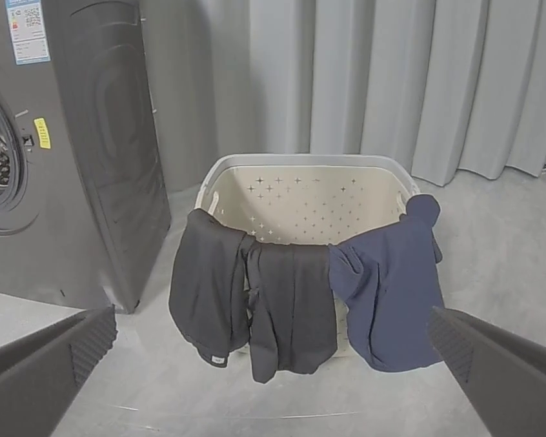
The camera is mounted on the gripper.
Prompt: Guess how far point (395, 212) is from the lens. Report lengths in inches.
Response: Looks like 26.0 inches.

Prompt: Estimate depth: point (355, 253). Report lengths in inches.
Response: 19.1 inches, roughly.

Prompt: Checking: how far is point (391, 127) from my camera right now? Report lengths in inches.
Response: That's 42.2 inches.

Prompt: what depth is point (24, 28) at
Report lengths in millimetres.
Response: Somewhere near 377 millimetres.

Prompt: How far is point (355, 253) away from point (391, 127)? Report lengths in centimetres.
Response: About 74.0 centimetres.

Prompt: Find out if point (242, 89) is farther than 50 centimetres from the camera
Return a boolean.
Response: True

